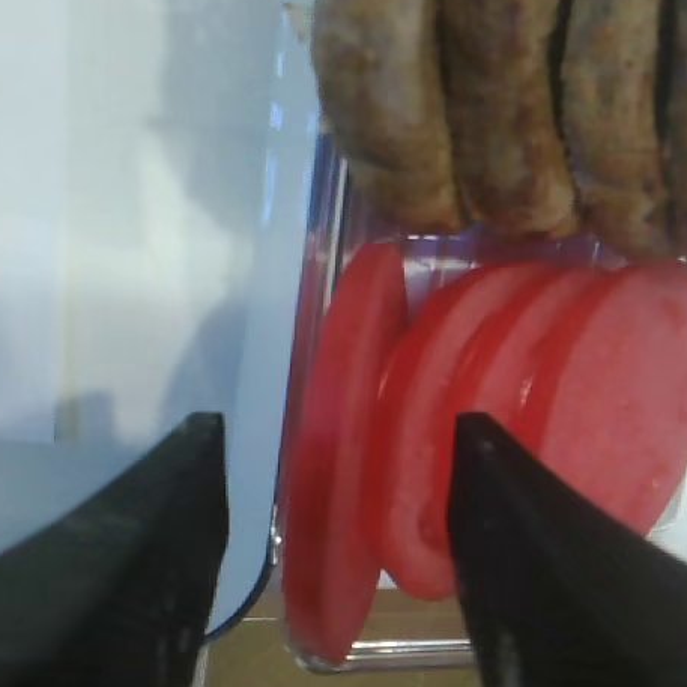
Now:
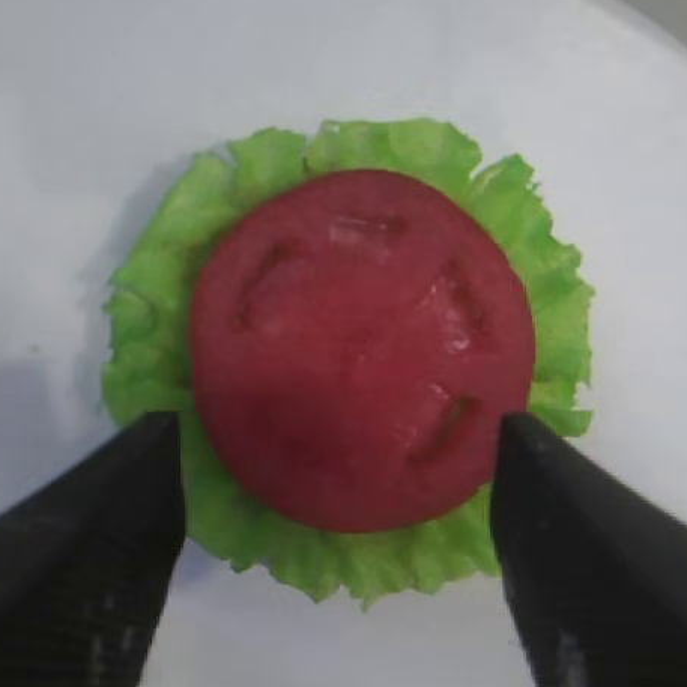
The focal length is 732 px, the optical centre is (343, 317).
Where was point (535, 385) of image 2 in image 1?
out of view
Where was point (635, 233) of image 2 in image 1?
out of view
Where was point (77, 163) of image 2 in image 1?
out of view
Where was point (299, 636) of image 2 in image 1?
out of view
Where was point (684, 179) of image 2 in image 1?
out of view
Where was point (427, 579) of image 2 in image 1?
out of view
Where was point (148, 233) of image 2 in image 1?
out of view
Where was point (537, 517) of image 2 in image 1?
on the gripper
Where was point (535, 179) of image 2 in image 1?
out of view
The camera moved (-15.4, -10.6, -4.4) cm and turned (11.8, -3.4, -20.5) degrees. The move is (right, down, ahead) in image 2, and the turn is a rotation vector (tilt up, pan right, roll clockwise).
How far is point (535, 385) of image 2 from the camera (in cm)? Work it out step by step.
Same point in image 1: out of view, so can't triangulate
Depth ~ 17.9 cm
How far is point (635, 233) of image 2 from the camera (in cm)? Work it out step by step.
Same point in image 1: out of view, so can't triangulate
Depth ~ 20.1 cm
